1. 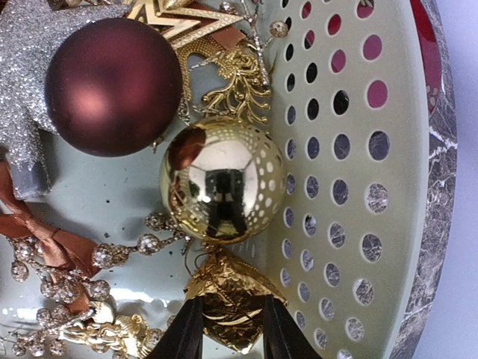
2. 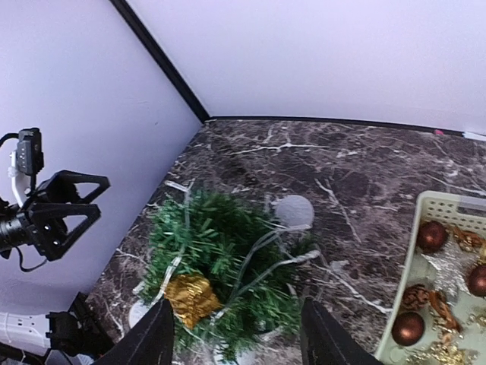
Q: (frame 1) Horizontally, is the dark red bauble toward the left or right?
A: Left
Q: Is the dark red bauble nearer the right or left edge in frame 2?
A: Right
